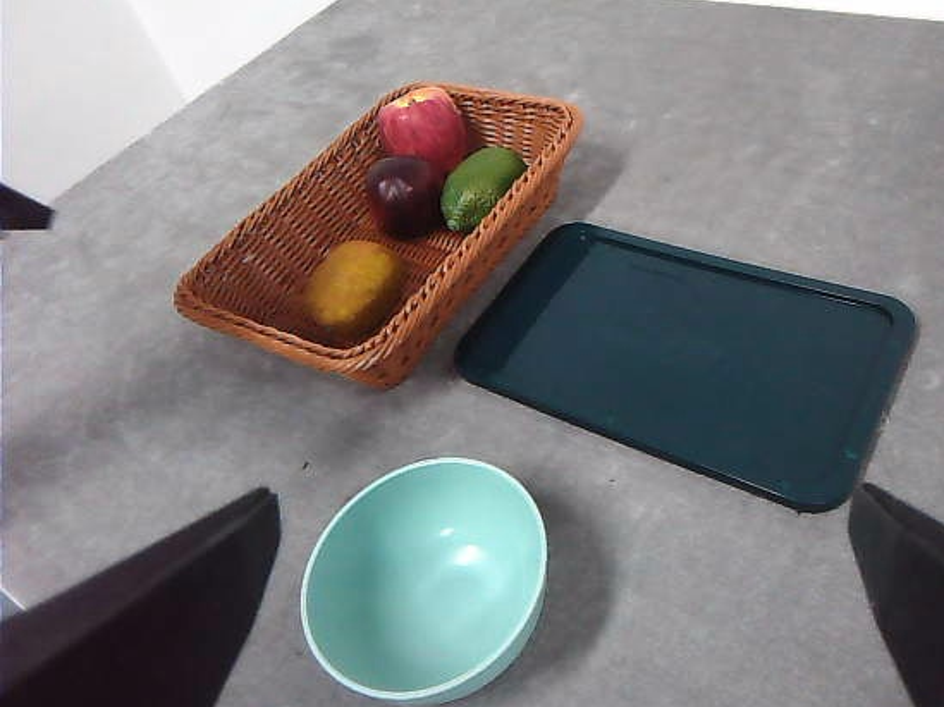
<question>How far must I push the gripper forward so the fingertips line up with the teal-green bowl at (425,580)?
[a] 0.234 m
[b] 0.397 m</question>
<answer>[a] 0.234 m</answer>
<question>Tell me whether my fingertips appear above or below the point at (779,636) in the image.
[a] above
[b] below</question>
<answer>[a] above</answer>
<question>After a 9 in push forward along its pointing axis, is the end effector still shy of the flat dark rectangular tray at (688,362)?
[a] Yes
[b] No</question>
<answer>[a] Yes</answer>
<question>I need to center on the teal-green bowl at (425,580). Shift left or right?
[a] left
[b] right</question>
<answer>[a] left</answer>
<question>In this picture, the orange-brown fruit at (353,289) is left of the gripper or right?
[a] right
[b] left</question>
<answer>[b] left</answer>
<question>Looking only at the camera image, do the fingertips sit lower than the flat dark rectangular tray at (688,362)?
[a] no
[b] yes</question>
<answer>[b] yes</answer>
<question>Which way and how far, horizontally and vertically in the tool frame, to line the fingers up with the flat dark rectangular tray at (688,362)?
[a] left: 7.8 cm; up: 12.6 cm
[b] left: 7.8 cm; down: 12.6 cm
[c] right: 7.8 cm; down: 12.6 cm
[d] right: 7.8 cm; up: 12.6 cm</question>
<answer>[c] right: 7.8 cm; down: 12.6 cm</answer>
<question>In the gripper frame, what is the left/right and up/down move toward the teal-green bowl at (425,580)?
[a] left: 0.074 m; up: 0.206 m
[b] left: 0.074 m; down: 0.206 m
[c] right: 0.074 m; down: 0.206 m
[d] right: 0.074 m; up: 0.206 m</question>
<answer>[b] left: 0.074 m; down: 0.206 m</answer>
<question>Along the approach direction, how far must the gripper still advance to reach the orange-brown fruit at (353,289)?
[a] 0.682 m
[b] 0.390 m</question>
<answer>[b] 0.390 m</answer>
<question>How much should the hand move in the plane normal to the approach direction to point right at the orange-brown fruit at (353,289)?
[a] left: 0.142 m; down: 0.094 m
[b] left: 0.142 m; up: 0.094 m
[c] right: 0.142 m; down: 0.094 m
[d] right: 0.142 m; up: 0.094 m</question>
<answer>[a] left: 0.142 m; down: 0.094 m</answer>
